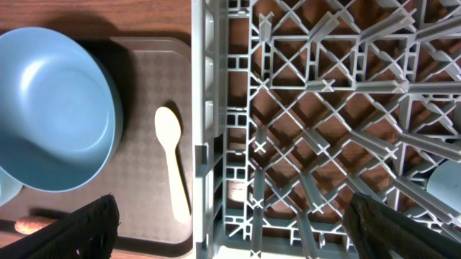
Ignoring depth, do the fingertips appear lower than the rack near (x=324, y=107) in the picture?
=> yes
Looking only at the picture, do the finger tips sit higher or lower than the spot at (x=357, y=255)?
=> higher
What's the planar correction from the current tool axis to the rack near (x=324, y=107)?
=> 0.112 m right, then 0.020 m down
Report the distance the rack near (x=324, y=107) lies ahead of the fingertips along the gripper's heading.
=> ~0.189 m
